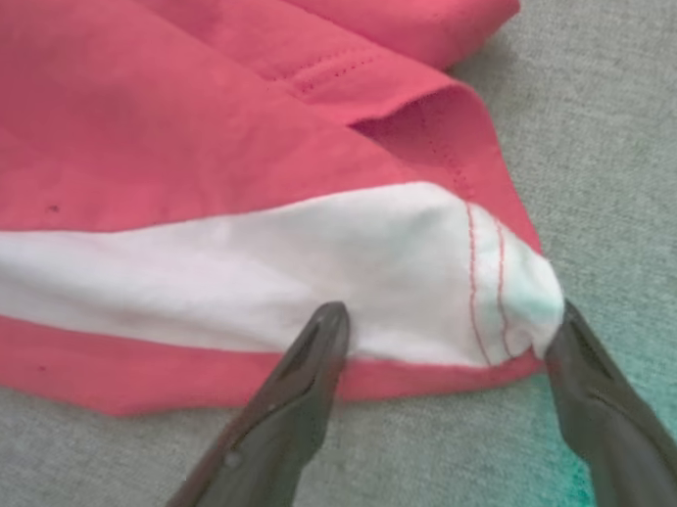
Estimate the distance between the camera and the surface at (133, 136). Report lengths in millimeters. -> 115 mm
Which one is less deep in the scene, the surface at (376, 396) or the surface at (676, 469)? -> the surface at (676, 469)
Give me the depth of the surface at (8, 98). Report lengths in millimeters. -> 129 mm
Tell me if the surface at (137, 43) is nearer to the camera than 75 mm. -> nope
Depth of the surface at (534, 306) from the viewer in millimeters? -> 87 mm
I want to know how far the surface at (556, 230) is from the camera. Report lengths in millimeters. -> 107 mm
